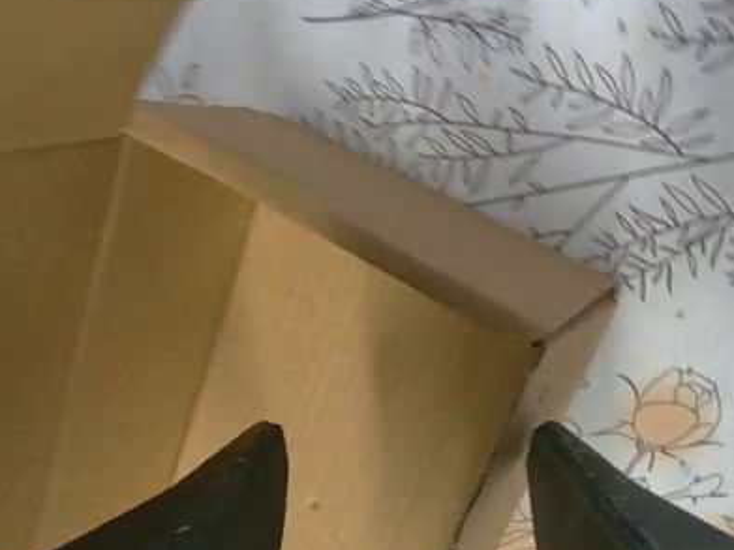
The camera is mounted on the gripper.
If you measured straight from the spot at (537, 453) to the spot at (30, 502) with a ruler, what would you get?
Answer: 109 millimeters.
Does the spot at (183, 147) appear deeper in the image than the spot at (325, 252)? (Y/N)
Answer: N.
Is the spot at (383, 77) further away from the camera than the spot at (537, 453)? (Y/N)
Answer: Y.
